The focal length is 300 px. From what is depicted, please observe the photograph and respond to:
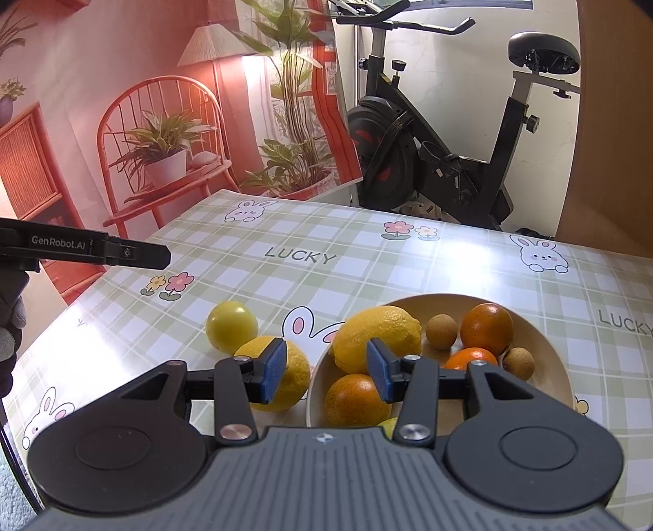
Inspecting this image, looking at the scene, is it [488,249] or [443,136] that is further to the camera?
[443,136]

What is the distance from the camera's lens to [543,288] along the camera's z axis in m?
0.270

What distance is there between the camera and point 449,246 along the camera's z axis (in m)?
0.353

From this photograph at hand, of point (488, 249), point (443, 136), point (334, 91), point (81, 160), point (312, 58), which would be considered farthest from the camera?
point (443, 136)

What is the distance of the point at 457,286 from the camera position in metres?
0.295

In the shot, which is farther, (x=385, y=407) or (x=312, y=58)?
(x=312, y=58)

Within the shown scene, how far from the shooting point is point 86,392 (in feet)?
0.752

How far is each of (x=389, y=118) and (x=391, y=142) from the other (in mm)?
93

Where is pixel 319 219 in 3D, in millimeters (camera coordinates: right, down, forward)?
(-7, -73, 446)

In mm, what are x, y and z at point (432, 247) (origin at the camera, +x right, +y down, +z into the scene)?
(132, -27, 356)

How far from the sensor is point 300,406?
214mm

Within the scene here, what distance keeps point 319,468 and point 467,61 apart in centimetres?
134.1

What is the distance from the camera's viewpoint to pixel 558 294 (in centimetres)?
25.7

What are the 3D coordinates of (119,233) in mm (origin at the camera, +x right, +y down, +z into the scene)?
(-611, -107, 755)

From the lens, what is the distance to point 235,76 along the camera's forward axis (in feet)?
2.590

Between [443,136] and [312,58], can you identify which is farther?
[443,136]

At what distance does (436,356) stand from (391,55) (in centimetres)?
138.5

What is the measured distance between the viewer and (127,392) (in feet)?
0.207

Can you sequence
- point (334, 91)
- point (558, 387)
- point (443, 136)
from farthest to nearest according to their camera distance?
point (443, 136)
point (334, 91)
point (558, 387)

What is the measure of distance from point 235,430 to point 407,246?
0.337m

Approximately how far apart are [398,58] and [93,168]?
4.192ft

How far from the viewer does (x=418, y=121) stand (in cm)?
95.3

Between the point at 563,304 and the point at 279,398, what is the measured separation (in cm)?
28.9
